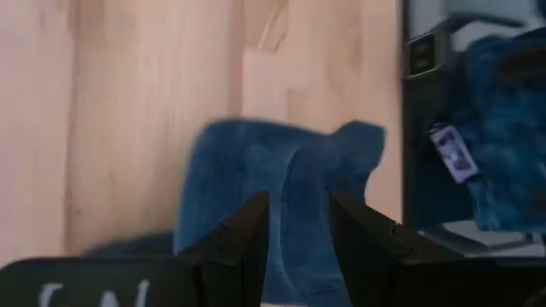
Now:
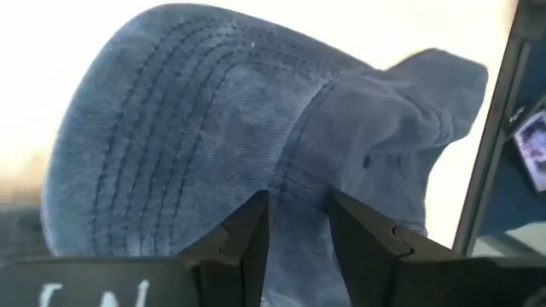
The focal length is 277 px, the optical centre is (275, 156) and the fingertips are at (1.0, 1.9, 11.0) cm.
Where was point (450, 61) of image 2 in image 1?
[364, 127]
